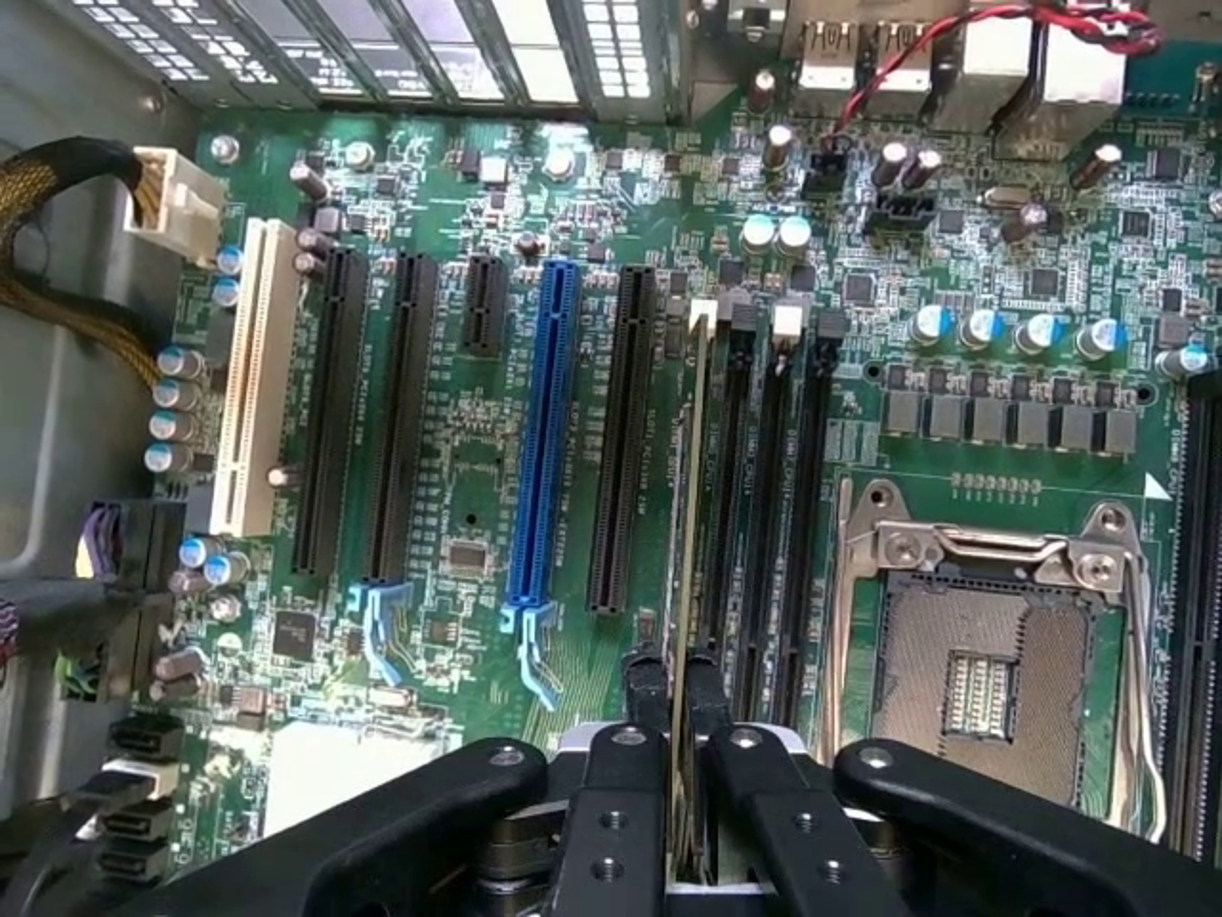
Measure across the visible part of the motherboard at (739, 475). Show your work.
Actual size ≈ 27.2 cm
Endpoints: (161, 491), (1182, 463)
Apparent size = √((1182 − 161)² + (491 − 463)²) = 1021 px
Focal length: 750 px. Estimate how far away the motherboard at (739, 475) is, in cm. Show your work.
Distance = focal length × actual size / apparent size = 750 × 27.2 / 1021 = 20.0 cm
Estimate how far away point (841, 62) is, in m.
0.183
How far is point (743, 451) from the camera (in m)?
0.194
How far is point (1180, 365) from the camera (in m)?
0.180
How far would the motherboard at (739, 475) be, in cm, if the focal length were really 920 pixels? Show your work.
Distance = focal length × actual size / apparent size = 920 × 27.2 / 1021 = 24.5 cm
